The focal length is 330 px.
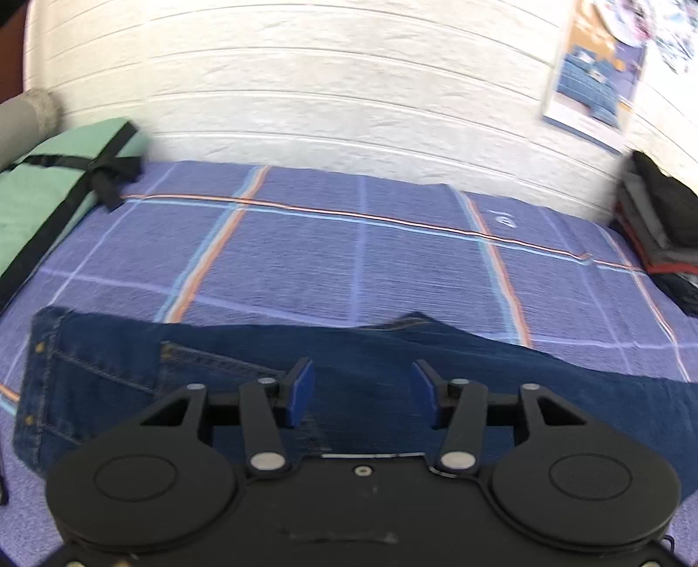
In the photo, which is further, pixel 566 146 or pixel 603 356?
pixel 566 146

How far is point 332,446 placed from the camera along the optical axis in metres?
0.190

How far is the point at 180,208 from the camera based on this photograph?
0.409 metres

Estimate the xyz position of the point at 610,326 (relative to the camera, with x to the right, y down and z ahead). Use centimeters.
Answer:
(34.2, 5.6, 33.8)

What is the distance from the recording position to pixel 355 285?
1.123 ft

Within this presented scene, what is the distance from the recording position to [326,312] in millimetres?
310

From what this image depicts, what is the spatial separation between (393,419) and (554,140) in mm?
567

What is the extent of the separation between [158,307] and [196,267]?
0.069 metres

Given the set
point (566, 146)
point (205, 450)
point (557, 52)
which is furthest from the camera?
point (566, 146)

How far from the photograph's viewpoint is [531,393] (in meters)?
0.084

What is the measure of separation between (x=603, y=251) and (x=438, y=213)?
35.1 cm

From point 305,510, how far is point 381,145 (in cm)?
55.0

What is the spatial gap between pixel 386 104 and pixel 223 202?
30.2 cm

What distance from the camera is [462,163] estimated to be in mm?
530

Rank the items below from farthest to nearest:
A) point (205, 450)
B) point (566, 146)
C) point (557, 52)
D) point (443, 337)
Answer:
1. point (566, 146)
2. point (557, 52)
3. point (443, 337)
4. point (205, 450)

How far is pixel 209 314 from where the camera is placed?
0.284m

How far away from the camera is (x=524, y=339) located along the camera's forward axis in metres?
0.312

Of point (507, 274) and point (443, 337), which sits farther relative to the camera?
point (507, 274)

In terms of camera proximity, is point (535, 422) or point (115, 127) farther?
point (115, 127)

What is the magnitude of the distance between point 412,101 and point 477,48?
0.149 metres

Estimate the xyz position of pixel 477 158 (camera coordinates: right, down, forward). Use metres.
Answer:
(0.212, -0.230, 0.520)

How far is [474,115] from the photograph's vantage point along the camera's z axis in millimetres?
468

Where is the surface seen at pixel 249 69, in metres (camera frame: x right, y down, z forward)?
(-0.182, -0.357, 0.419)
